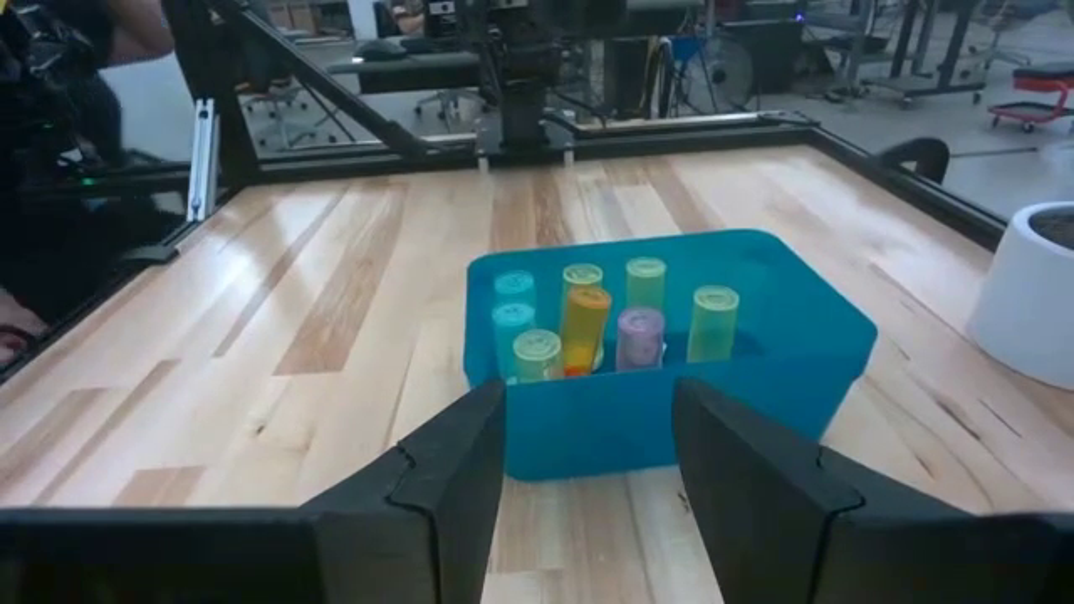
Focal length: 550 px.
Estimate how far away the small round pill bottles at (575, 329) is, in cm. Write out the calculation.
True size ≈ 2.2 cm
Endpoints: (560, 326), (601, 336)
Apparent size = √((601 − 560)² + (336 − 326)²) = 42 px
Depth = focal length × true size ÷ apparent size = 550 × 2.2 ÷ 42 = 28.8 cm
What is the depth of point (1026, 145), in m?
3.447
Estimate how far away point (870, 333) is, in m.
0.237
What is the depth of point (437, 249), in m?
0.499
